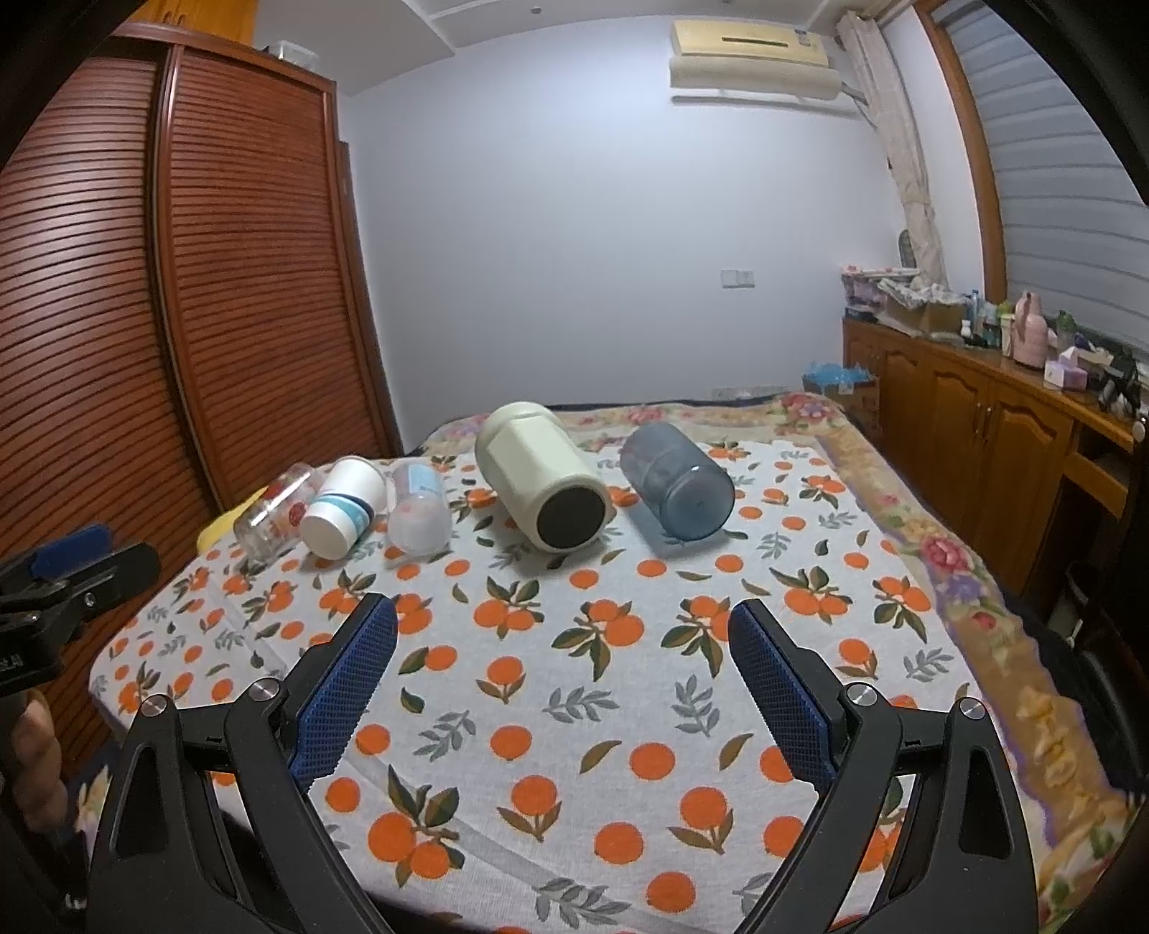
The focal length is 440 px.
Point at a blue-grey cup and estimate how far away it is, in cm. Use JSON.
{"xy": [675, 478], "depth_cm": 30.7}
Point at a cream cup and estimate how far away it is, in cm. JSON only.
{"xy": [546, 486], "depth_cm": 29.9}
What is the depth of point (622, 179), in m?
1.781
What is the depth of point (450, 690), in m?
0.220
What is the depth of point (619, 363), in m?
2.191
